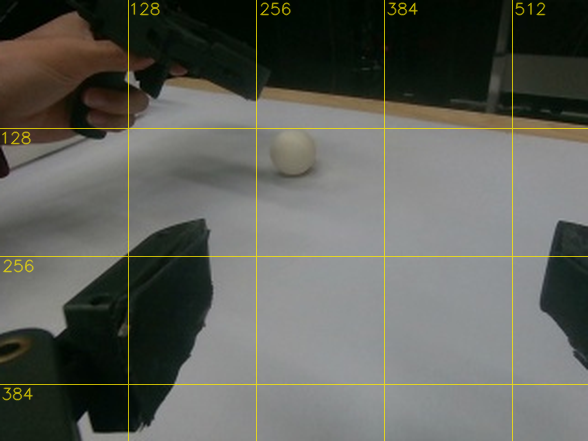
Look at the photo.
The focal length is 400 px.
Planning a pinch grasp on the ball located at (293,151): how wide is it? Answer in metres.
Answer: Approx. 0.037 m
